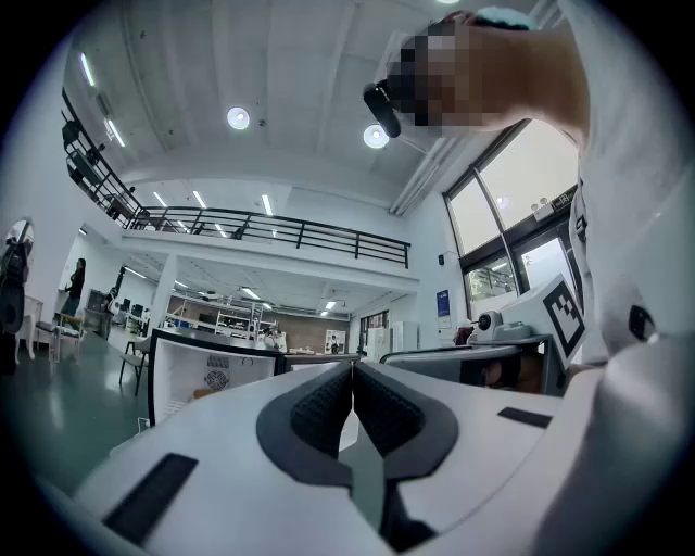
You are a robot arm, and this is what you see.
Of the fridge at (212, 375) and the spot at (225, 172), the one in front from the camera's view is the fridge at (212, 375).
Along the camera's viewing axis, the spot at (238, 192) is 3.69 m out.
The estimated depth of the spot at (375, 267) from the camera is 3.22 m.
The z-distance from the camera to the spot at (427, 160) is 2.67 m.
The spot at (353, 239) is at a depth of 3.50 m.
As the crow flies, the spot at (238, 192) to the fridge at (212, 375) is 4.97 m.
